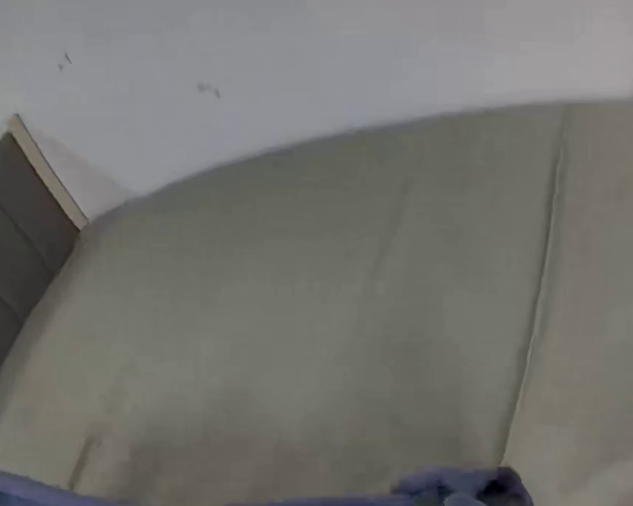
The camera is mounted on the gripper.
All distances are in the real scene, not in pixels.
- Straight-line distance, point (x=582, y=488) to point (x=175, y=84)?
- 93.7 centimeters
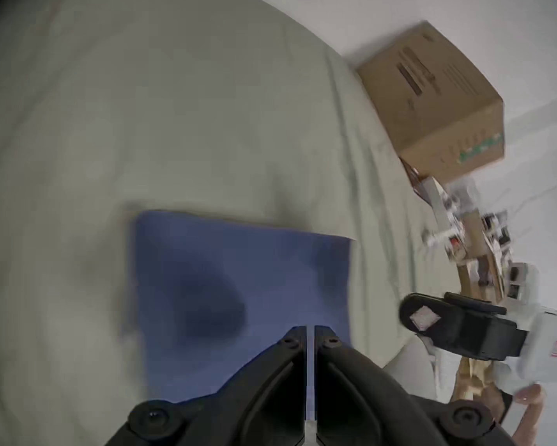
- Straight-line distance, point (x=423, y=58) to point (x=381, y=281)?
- 100.4 centimeters
